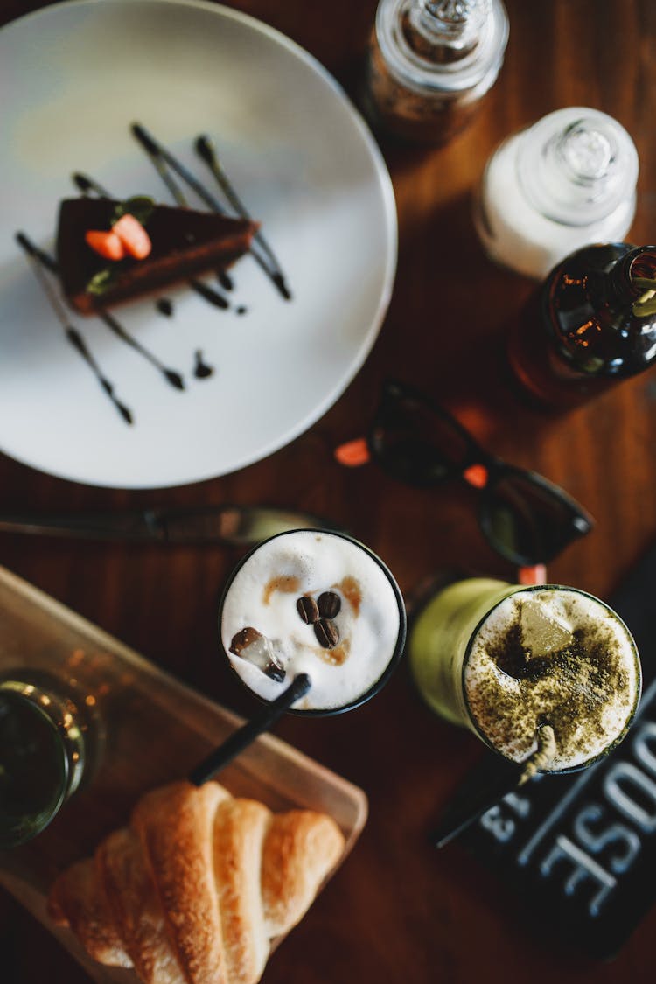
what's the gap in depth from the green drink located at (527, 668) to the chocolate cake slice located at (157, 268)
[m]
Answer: Taking the green drink located at (527, 668) as the reference, the chocolate cake slice located at (157, 268) is farther away by 0.120 m.
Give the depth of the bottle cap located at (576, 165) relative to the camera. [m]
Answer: The image puts the bottle cap located at (576, 165) at a depth of 0.450 m.
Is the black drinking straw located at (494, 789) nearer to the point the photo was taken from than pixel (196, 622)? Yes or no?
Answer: yes
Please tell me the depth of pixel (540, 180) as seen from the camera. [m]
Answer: The distance from the camera to pixel (540, 180) is 0.462 m.
